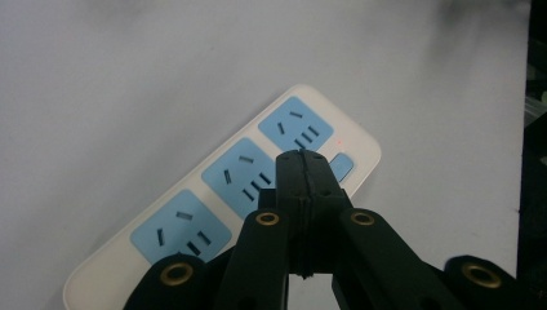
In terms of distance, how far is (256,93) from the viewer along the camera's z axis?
0.205 metres

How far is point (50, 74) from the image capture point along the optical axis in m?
0.185

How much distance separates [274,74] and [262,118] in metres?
0.065

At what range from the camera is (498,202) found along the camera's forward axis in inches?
7.98

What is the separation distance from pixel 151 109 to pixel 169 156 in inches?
1.47

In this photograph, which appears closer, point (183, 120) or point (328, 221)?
point (328, 221)

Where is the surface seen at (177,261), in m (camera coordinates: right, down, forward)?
(-0.021, 0.023, 0.060)

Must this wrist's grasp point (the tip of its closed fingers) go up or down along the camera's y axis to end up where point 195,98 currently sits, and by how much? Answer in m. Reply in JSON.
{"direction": "up", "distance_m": 0.047}

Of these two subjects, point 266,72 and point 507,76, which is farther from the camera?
point 507,76

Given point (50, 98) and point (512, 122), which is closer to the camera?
point (50, 98)

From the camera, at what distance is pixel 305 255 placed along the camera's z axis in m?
0.079

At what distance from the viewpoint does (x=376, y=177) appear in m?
0.194

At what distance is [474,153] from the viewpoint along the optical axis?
0.710ft

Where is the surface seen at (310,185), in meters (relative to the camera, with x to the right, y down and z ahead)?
(0.011, 0.009, 0.084)

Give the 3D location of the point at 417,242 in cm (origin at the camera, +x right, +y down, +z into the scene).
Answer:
(9.3, 5.6, 18.0)

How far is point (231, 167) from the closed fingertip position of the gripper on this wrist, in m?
0.048

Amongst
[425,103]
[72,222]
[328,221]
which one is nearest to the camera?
[328,221]

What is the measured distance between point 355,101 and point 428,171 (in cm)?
7.4

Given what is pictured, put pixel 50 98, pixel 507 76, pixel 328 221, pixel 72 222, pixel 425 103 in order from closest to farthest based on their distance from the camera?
pixel 328 221 → pixel 72 222 → pixel 50 98 → pixel 425 103 → pixel 507 76

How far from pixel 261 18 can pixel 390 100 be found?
126 mm

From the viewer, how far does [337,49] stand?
235mm

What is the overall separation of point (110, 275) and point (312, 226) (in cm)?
9.8

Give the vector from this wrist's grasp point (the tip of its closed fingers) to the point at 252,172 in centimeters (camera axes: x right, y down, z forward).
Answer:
(-2.1, 0.2, 3.6)

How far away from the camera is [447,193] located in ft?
0.651

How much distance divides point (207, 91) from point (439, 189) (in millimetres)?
180

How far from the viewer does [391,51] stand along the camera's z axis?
0.805 ft

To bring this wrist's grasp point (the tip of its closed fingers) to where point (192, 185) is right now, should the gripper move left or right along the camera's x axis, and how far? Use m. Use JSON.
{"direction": "left", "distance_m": 0.051}
